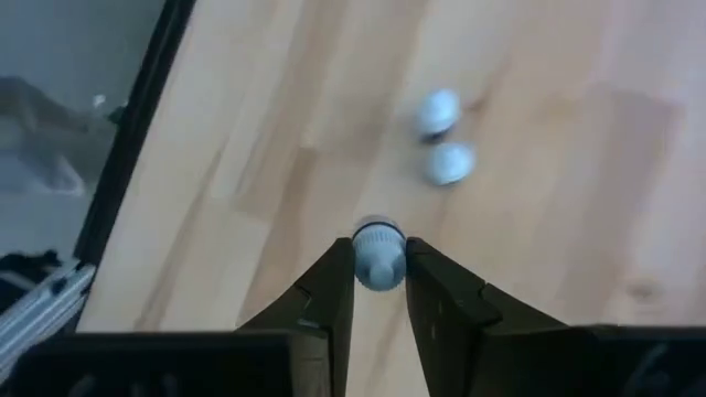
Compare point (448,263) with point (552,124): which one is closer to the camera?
point (448,263)
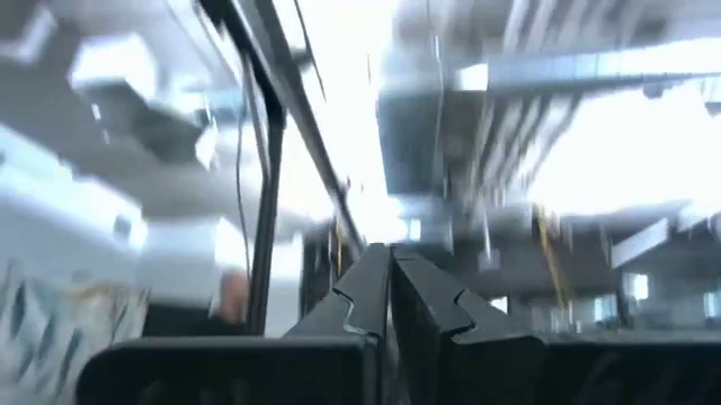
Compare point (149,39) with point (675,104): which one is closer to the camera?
point (149,39)
